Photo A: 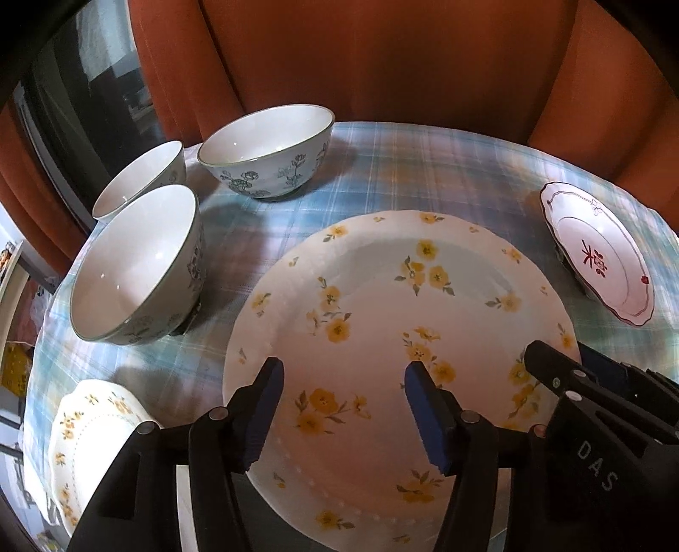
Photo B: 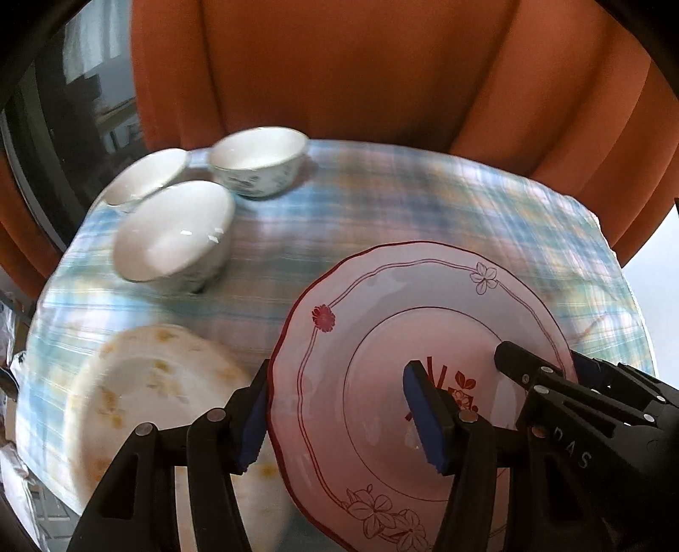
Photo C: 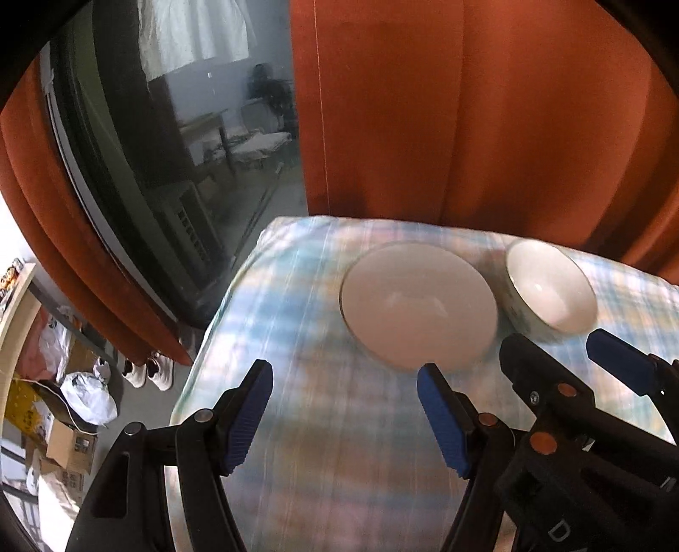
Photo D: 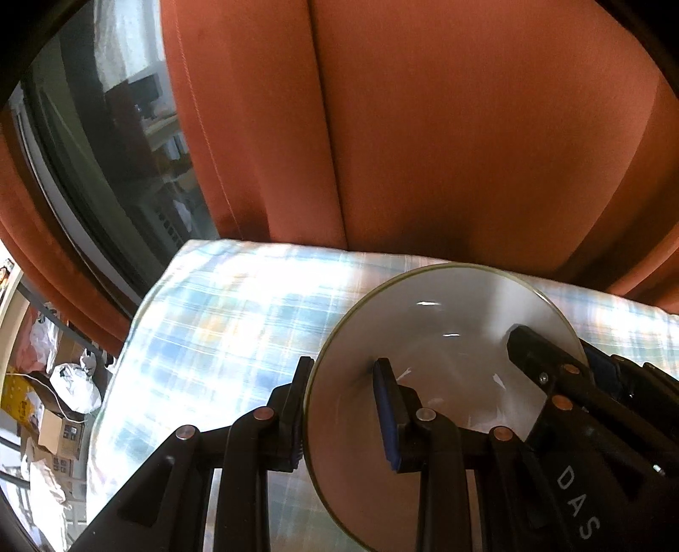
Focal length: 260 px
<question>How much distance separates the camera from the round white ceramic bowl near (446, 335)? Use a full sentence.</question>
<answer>The camera sees the round white ceramic bowl near (446, 335) at a depth of 0.124 m.</answer>
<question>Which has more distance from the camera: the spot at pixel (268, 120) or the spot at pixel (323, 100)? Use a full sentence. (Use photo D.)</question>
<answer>Of the spot at pixel (323, 100) and the spot at pixel (268, 120), the more distant from the viewpoint is the spot at pixel (268, 120).</answer>
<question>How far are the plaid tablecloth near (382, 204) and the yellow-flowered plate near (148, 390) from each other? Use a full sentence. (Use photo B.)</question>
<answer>Going straight from the plaid tablecloth near (382, 204) to the yellow-flowered plate near (148, 390) covers 0.326 m.</answer>
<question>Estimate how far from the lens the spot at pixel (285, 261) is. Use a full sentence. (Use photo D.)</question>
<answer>The depth at the spot at pixel (285, 261) is 0.310 m.</answer>
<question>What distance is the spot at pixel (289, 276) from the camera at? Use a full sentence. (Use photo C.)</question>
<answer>The camera sees the spot at pixel (289, 276) at a depth of 0.296 m.</answer>
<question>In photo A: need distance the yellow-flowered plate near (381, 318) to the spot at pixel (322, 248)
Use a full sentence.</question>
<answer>As the crow flies, the yellow-flowered plate near (381, 318) to the spot at pixel (322, 248) is 0.055 m.</answer>
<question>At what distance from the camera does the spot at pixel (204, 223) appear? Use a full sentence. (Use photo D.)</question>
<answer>The estimated depth of the spot at pixel (204, 223) from the camera is 1.400 m.</answer>
